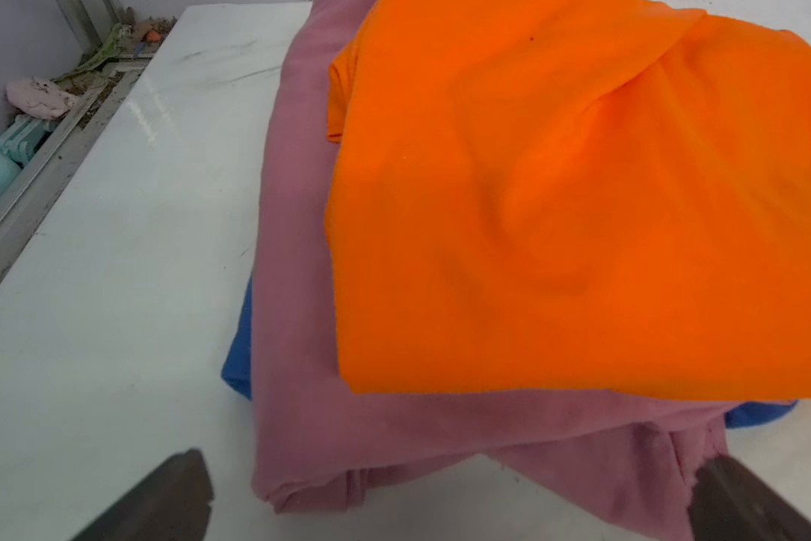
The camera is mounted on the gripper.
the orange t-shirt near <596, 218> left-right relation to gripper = right
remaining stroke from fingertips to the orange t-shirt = 5.9 centimetres
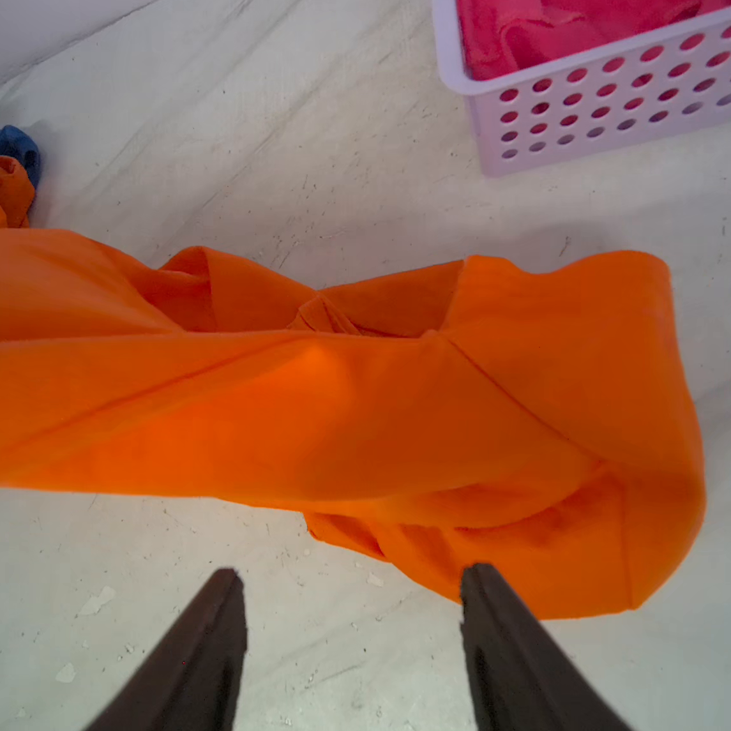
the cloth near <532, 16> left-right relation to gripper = right
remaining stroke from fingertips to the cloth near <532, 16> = 20.3 centimetres
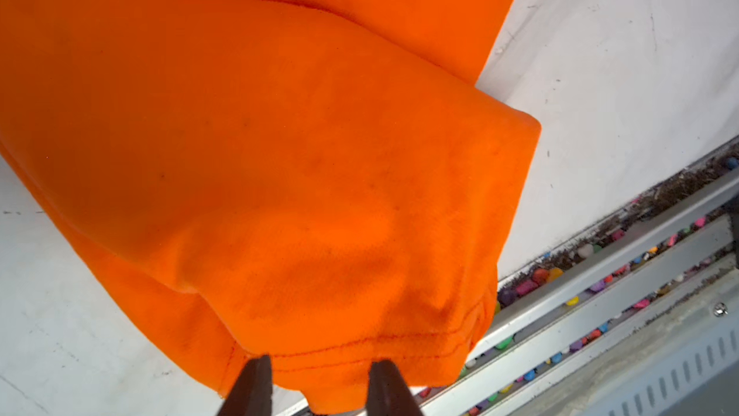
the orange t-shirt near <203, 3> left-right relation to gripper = left
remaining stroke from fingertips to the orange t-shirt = 10.7 centimetres
